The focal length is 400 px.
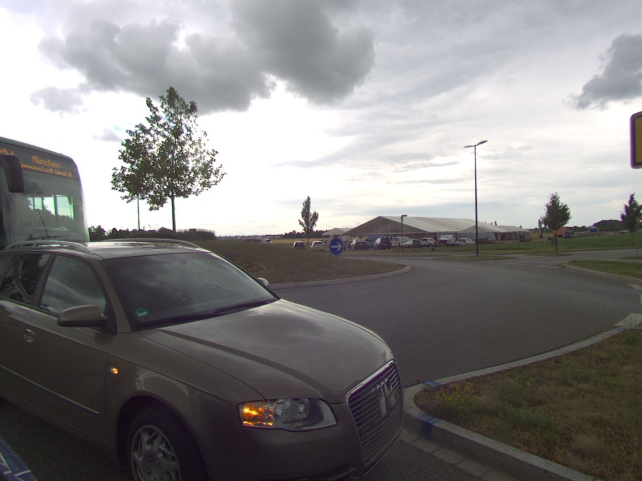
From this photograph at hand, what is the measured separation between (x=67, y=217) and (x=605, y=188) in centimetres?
871

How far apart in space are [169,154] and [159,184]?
1575 mm

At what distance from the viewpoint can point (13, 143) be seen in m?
6.44

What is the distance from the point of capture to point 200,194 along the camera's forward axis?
73.7ft

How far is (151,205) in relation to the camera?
72.5 feet

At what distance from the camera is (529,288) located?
10.9 m

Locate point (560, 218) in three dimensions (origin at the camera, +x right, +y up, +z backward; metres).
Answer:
(24.62, 2.19, -42.15)

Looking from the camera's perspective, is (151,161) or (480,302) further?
(151,161)

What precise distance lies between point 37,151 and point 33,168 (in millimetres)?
319

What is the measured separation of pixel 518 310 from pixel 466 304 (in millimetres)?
995

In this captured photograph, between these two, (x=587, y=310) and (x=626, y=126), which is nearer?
(x=626, y=126)

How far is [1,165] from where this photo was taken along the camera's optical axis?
5416 millimetres

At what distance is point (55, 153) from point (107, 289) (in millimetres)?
4938

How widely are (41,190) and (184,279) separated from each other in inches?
193

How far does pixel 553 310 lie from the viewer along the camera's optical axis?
25.3 feet

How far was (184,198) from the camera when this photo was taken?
2287 cm

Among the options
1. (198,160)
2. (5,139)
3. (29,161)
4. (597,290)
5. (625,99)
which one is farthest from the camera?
(198,160)

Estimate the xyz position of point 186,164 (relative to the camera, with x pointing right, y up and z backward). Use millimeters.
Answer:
(-6221, 3438, -18283)

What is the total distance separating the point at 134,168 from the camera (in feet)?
66.1

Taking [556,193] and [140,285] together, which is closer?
[140,285]

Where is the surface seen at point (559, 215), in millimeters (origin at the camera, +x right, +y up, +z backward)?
(24684, 2496, -42323)

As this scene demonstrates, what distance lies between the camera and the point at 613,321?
6748mm

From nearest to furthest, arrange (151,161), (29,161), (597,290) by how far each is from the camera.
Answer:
(29,161) → (597,290) → (151,161)
